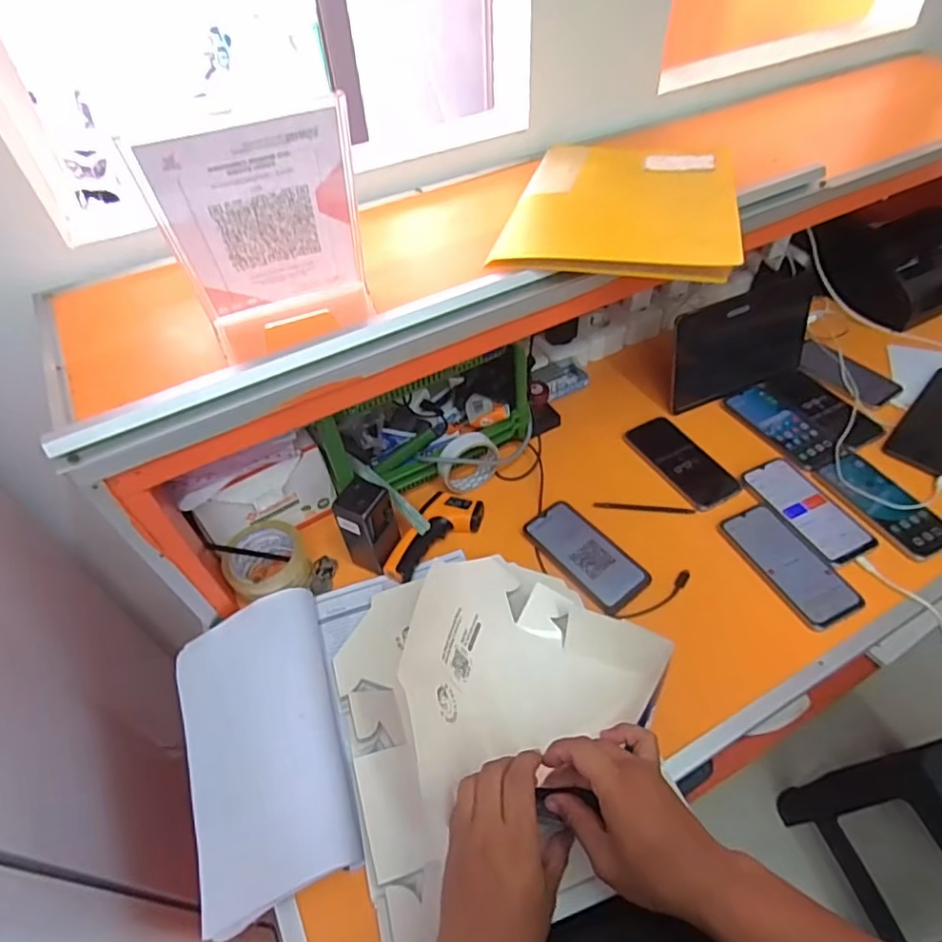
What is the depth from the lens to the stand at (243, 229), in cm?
51.8
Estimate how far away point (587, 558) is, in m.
0.74
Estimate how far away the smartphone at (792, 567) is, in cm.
72.0
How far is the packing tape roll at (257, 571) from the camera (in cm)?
72.5
